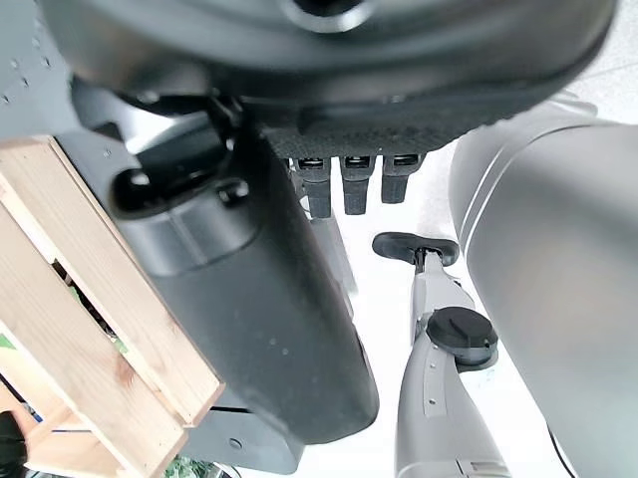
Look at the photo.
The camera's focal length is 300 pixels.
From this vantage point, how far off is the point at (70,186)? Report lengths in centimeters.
32.6 centimeters
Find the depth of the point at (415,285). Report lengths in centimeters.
56.7 centimeters
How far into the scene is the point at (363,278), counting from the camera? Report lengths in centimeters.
75.2 centimeters
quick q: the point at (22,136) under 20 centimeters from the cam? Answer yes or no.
No
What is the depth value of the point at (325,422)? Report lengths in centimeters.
8.7 centimeters
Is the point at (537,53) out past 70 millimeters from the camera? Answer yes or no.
No
